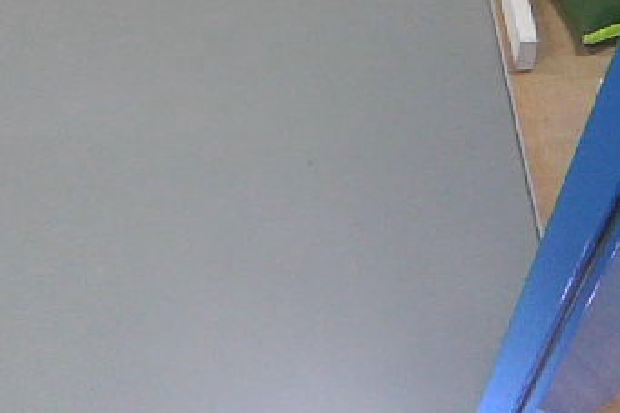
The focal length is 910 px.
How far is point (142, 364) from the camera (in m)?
1.344
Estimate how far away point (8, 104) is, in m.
1.660
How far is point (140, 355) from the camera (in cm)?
135.0
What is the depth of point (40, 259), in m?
1.459
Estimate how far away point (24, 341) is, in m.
1.379
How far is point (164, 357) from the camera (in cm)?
134.9
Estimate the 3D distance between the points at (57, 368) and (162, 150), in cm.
41.1
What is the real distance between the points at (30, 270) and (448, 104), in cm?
77.3
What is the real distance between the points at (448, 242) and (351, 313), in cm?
19.8
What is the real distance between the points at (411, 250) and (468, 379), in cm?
22.1
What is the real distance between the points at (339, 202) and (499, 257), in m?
0.276
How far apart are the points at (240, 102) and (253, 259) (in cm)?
32.5
